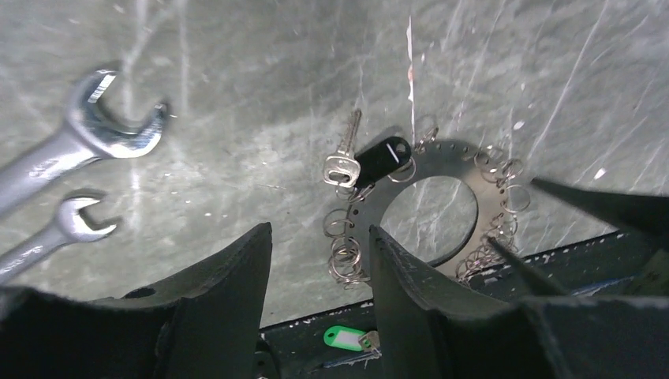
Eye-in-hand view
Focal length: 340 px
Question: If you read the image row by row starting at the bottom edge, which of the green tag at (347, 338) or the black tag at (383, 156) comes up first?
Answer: the green tag

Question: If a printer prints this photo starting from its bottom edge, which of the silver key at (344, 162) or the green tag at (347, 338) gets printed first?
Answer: the green tag

